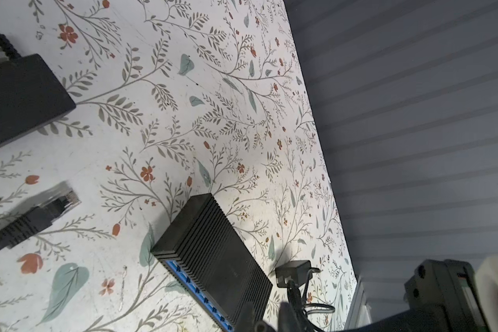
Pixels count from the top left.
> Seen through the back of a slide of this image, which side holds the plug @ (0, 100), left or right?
right
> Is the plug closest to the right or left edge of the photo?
left
